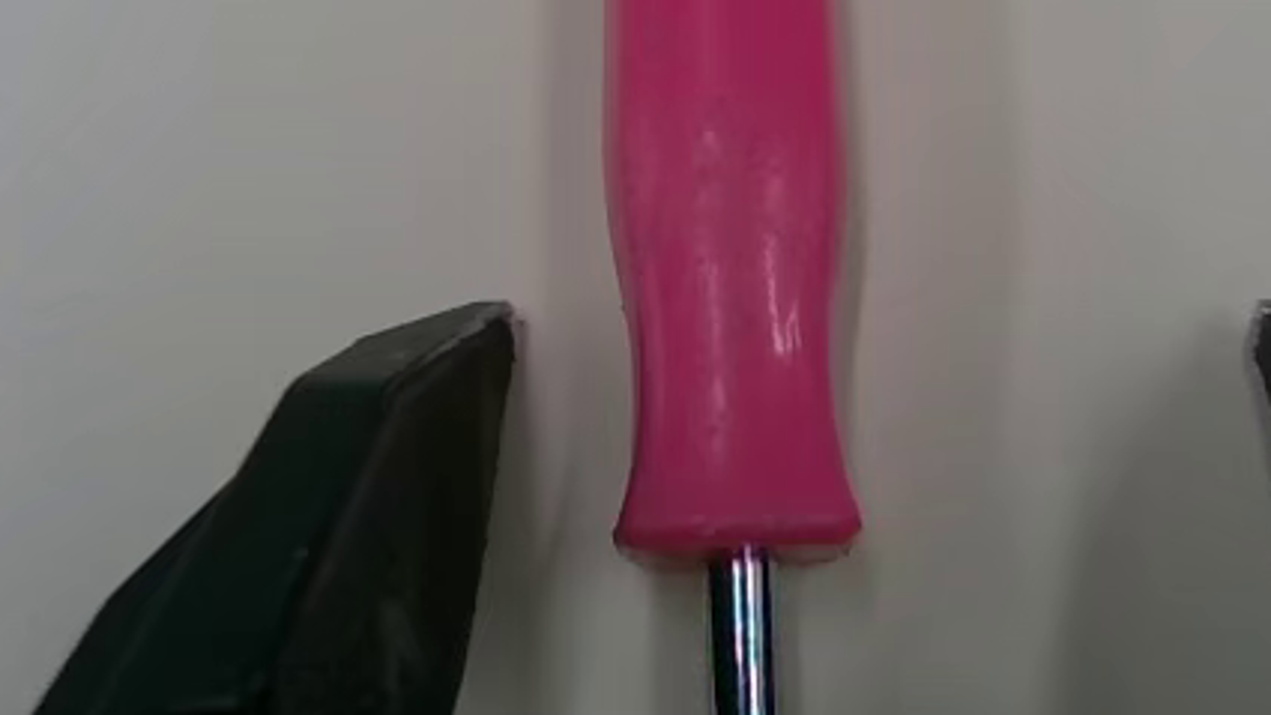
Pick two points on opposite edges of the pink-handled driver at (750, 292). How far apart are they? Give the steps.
Physical size ≈ 1.7 cm
Endpoints: (623, 296), (832, 290)
Size in pixels = sqrt((832 - 623)^2 + (296 - 290)^2) = 209 px
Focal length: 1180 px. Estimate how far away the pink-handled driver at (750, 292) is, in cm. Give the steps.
Distance = focal length * physical size / size in pixels = 1180 * 1.7 / 209 = 9.6 cm
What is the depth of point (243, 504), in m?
0.07
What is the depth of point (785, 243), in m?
0.09
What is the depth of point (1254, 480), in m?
0.10
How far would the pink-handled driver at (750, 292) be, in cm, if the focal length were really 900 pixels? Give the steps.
Distance = focal length * physical size / size in pixels = 900 * 1.7 / 209 = 7.3 cm
